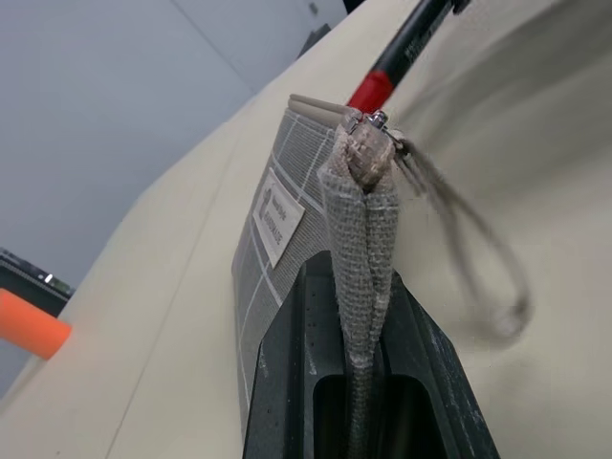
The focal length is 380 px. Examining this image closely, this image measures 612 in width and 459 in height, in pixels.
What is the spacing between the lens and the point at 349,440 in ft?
0.204

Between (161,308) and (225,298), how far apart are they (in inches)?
4.22

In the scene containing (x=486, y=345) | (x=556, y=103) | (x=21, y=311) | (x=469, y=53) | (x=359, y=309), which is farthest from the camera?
(x=21, y=311)

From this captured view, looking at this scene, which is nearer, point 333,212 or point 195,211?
point 333,212

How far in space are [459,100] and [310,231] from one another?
13.8 centimetres

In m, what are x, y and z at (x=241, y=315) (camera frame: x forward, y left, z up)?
(0.188, 0.032, -0.042)

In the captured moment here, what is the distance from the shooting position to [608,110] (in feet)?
0.459

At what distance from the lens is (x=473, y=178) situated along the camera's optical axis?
0.164 m

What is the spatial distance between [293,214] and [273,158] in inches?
1.90

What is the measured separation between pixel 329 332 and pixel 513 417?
0.208ft

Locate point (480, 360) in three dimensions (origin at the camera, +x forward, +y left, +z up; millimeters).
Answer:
(108, -50, -37)

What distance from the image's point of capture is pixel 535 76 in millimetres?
184

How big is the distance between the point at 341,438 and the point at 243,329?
12.5 cm

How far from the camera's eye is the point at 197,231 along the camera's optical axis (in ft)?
1.359

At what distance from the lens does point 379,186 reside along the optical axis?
0.202 feet

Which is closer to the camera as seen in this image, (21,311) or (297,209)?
(297,209)

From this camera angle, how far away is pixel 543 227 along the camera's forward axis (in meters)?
0.125

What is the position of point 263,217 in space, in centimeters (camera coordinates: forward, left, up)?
(18.4, 2.1, 0.7)

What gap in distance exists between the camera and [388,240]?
61 millimetres

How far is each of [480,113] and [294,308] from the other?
17.1 cm

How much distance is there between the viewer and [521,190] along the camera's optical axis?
14.2cm

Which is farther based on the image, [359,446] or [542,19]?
[542,19]

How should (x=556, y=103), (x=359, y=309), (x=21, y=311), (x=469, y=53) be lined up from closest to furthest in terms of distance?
1. (x=359, y=309)
2. (x=556, y=103)
3. (x=469, y=53)
4. (x=21, y=311)
